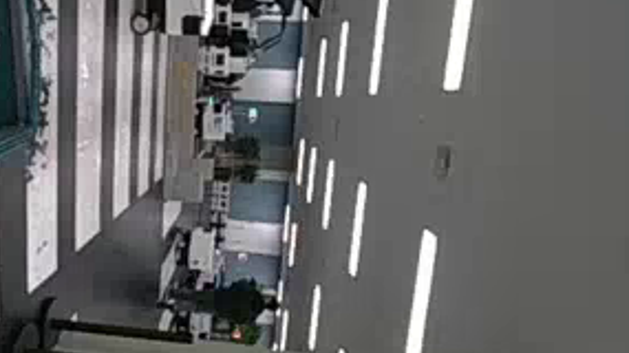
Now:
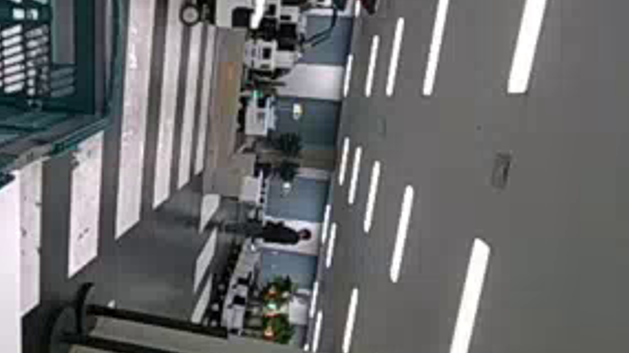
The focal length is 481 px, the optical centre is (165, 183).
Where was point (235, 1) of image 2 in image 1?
[184, 9]
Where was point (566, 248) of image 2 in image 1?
[503, 233]
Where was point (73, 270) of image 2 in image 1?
[33, 285]
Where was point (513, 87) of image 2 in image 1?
[448, 83]
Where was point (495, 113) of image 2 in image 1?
[436, 109]
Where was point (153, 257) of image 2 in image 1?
[116, 266]
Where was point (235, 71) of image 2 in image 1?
[189, 78]
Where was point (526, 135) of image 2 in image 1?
[463, 129]
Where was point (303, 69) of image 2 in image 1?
[257, 74]
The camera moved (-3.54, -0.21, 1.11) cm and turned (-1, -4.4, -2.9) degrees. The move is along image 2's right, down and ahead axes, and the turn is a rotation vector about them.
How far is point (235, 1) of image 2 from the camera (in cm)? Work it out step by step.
Match in image 1: (184, 9)
Lens distortion: small
Without the rotation = (184, 9) rotated by (1, 4.4, 2.9) degrees = (231, 0)
Disparity in x = 231 - 235 = -4 px, too small to triangulate
Depth by eye: about 411.8 cm
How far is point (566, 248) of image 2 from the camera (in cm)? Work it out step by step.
Match in image 1: (503, 233)
Lens distortion: small
Without the rotation = (503, 233) rotated by (1, 4.4, 2.9) degrees = (558, 246)
Disparity in x = 558 - 566 = -8 px, too small to triangulate
Depth by eye: about 269.3 cm
